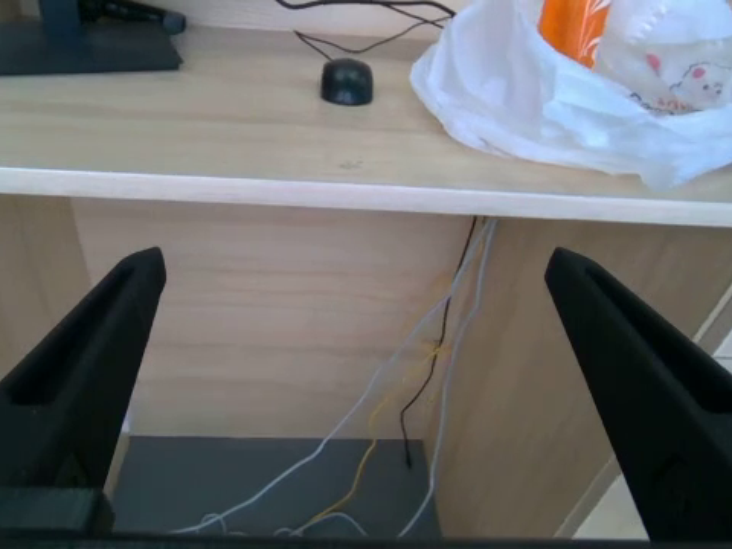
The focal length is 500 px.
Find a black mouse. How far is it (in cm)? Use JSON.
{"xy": [346, 81], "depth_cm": 46.9}
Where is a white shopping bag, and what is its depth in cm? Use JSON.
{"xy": [598, 99], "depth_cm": 30.2}
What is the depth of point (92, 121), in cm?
39.4
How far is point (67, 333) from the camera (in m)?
0.095
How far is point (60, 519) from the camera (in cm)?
6.1
